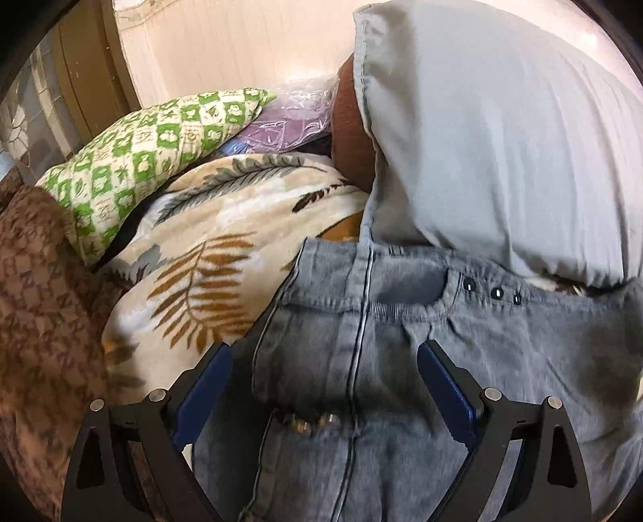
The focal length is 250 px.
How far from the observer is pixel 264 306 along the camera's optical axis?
207mm

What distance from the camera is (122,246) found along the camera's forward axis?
0.260 metres

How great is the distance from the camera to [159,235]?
25.9 centimetres

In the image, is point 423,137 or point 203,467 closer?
point 203,467

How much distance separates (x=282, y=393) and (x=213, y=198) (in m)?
0.248

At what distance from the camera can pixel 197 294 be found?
0.213m

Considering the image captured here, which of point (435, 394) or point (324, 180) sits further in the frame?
point (324, 180)

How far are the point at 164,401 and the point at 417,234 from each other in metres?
0.204

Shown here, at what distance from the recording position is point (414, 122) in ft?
0.548

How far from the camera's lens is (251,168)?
29.5 centimetres

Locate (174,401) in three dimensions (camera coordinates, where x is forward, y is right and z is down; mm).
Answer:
(63, -50, 42)

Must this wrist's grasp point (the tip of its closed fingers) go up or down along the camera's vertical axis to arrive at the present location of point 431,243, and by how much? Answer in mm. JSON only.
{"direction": "up", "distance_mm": 62}

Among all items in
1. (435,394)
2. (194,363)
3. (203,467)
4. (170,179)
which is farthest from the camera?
(170,179)

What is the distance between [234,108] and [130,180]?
191 millimetres

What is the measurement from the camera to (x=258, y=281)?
22.3cm

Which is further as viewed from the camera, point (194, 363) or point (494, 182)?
point (194, 363)

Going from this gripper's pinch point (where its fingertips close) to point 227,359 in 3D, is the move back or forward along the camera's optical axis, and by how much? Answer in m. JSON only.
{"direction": "back", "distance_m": 0.027}

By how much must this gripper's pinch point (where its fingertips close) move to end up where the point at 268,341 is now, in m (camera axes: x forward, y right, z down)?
(0.036, -0.039, 0.012)

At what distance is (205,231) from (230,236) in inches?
1.60

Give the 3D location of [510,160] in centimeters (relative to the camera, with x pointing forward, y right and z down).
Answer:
(14.5, 15.2, -9.4)

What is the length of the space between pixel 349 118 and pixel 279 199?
0.144 meters

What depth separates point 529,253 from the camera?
0.548ft

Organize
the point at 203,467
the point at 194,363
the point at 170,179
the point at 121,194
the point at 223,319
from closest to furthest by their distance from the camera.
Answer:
the point at 203,467 → the point at 194,363 → the point at 223,319 → the point at 121,194 → the point at 170,179

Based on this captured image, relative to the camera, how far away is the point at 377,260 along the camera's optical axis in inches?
7.87

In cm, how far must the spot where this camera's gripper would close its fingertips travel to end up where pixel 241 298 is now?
11.1

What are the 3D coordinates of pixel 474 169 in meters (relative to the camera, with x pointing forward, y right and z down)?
(0.154, 0.115, -0.081)

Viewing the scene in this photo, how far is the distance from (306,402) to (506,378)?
152mm
